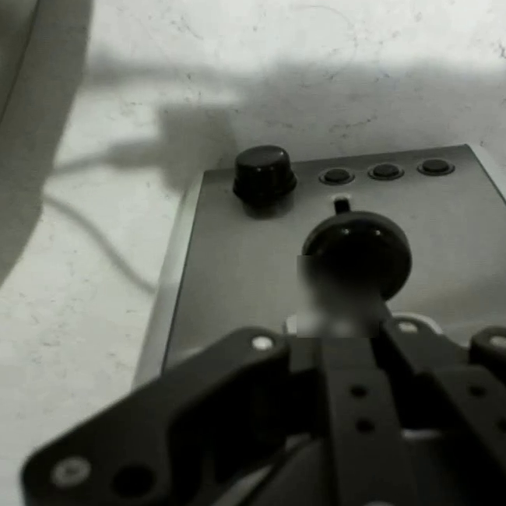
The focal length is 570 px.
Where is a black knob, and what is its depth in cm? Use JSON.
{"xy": [264, 174], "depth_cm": 25.0}
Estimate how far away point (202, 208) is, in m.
0.257
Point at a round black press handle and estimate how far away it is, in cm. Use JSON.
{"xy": [362, 242], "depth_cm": 16.7}
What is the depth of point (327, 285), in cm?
15.5
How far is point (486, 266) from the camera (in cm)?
20.0
